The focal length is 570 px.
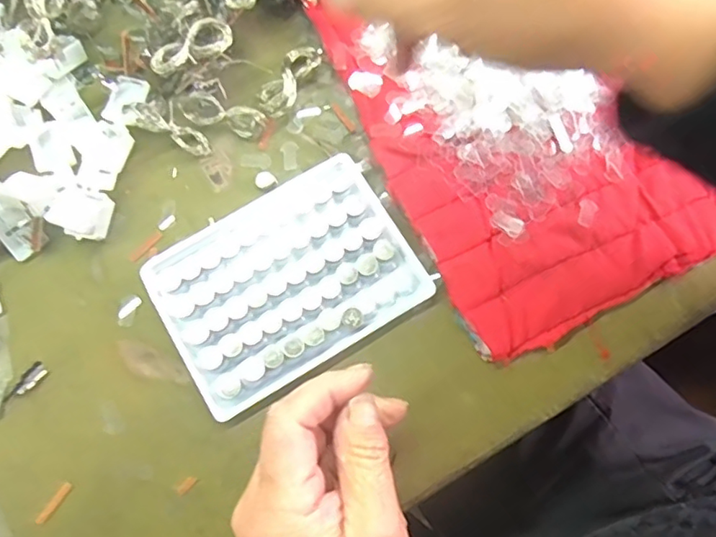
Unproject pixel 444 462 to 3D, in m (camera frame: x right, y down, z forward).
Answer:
(0.043, 0.097, 0.283)

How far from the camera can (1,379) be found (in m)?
0.292

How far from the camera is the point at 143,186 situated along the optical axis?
323 millimetres

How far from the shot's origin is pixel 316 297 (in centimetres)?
29.1

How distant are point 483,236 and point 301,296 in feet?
0.338

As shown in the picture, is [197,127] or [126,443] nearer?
[126,443]

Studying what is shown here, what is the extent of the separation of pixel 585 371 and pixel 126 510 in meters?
0.239

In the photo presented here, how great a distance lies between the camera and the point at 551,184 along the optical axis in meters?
0.313

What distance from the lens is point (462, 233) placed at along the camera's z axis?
307 mm

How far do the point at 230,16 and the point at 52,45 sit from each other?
0.104 metres

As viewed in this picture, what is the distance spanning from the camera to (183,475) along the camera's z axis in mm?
280

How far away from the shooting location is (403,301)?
0.989 feet

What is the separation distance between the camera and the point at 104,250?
1.022 feet

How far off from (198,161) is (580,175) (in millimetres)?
216

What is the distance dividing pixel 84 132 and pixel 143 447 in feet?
0.583

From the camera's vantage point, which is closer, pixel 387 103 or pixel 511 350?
pixel 511 350

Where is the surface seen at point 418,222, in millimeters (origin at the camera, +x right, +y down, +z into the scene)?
(33, -25, 310)

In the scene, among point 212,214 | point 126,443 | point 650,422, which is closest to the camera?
point 126,443

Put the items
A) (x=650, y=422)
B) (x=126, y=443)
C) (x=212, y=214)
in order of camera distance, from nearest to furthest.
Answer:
(x=126, y=443) → (x=212, y=214) → (x=650, y=422)

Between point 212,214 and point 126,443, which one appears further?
point 212,214

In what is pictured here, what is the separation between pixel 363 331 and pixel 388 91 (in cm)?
13.8

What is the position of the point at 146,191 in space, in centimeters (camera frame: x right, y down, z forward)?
(-12.0, -4.4, 32.2)

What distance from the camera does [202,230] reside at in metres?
0.311
